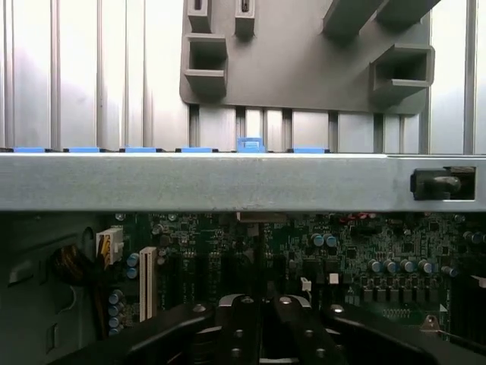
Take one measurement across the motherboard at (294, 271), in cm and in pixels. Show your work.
Actual size ≈ 27.4 cm
Endpoints: (113, 273), (457, 271)
Apparent size = √((457 − 113)² + (273 − 271)²) = 344 px
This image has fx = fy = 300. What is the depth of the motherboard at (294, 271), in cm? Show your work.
Depth = focal length × actual size / apparent size = 300 × 27.4 / 344 = 23.9 cm
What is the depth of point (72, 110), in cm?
25.2
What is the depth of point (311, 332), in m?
0.087
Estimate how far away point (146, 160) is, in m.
0.086
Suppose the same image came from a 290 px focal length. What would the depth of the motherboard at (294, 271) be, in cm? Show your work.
Depth = focal length × actual size / apparent size = 290 × 27.4 / 344 = 23.1 cm
